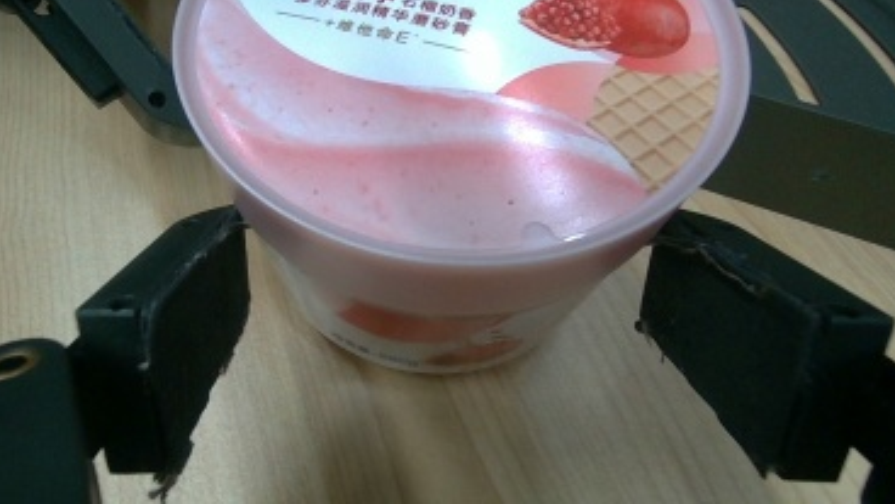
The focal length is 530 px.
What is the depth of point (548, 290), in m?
0.072
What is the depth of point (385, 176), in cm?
6.6
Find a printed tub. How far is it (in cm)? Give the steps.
Position in the image: (463, 84)
Edge pixels: (205, 146), (728, 146)
Span in the image = 728 − 205 = 523 px
Real span ≈ 6.8 cm
Distance from the camera = focal length × real span / span in the image = 530 × 6.8 / 523 = 6.9 cm
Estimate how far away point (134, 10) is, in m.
0.209
